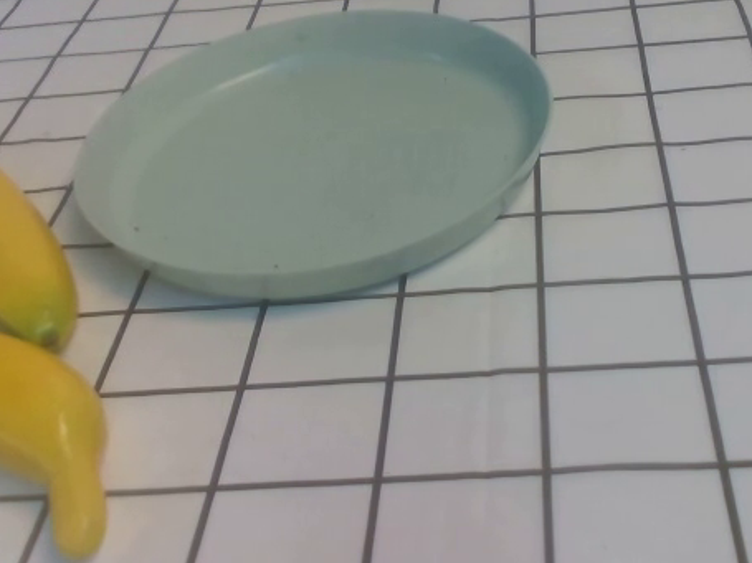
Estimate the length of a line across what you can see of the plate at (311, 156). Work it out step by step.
Real size ~ 17.7 cm
Edge pixels: (81, 210), (551, 102)
Apparent size = sqrt((551 - 81)**2 + (210 - 102)**2) = 482 px
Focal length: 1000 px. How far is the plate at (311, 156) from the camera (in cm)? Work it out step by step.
Depth = focal length * real size / apparent size = 1000 * 17.7 / 482 = 36.7 cm
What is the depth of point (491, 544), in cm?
25.8
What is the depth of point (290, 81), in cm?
43.9
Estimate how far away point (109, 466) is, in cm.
29.4
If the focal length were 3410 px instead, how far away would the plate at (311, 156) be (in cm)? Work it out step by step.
Depth = focal length * real size / apparent size = 3410 * 17.7 / 482 = 125.2 cm
